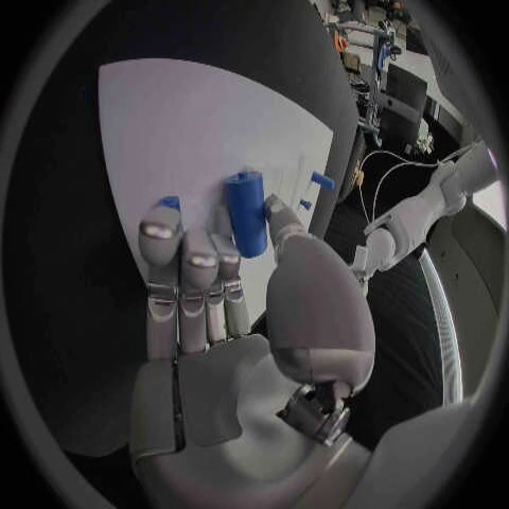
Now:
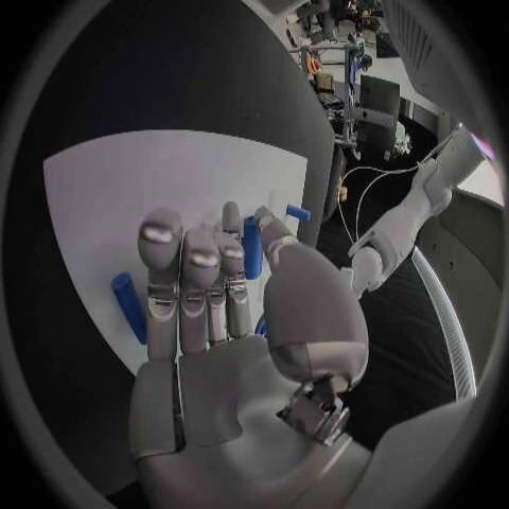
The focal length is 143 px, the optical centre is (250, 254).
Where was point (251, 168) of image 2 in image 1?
[286, 125]
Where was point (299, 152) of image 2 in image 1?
[327, 122]
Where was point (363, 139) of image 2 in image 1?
[385, 127]
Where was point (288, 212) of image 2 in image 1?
[314, 179]
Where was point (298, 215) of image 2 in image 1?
[322, 182]
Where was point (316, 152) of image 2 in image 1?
[342, 126]
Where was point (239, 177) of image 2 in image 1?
[275, 131]
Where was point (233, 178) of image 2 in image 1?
[271, 130]
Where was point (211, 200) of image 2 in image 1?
[250, 146]
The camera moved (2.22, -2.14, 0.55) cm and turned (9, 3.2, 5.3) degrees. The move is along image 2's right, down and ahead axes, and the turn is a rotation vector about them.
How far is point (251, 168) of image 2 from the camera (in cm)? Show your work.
Match in image 1: (286, 125)
Lens distortion: too large to triangulate
Depth by eye: about 15.4 cm
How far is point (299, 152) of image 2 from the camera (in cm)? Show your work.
Match in image 1: (327, 122)
Lens distortion: too large to triangulate
Depth by eye: about 24.8 cm
